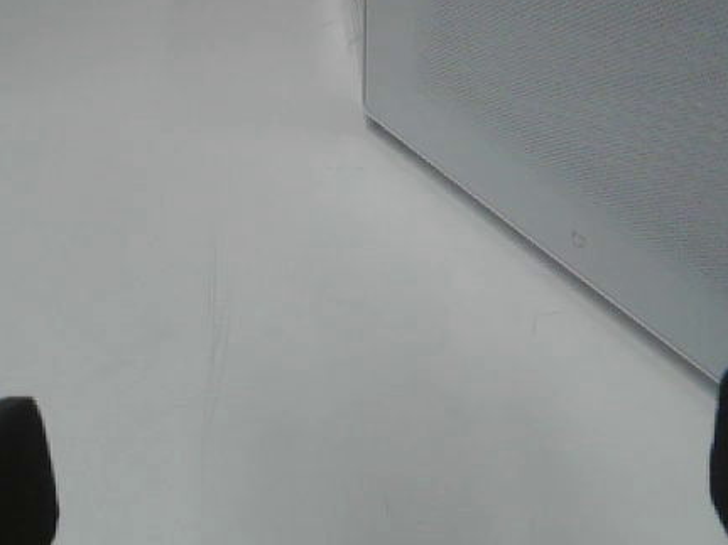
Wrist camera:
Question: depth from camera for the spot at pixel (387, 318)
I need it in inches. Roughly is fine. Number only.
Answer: 17

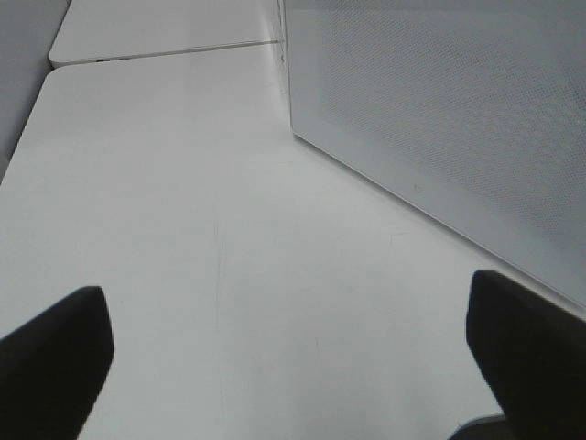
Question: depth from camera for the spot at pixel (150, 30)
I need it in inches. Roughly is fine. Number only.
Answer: 29

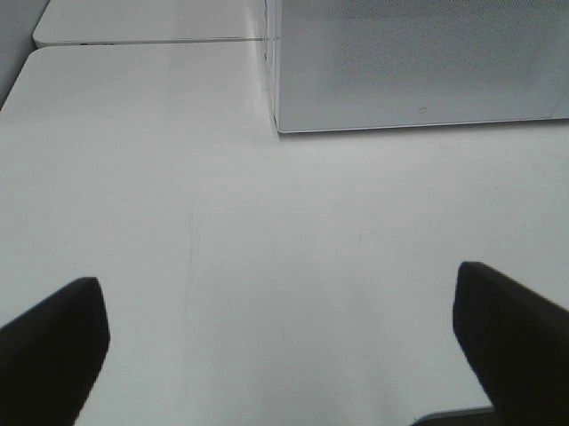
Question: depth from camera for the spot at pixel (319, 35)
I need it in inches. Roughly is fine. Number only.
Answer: 17

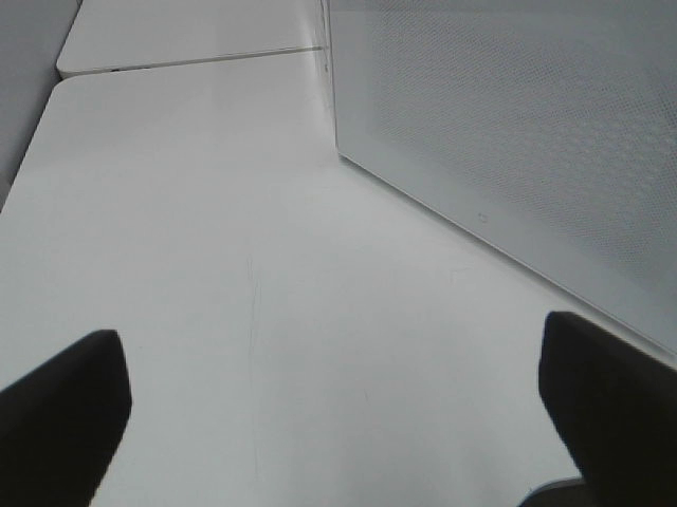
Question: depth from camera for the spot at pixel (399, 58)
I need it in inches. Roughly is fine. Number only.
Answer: 16

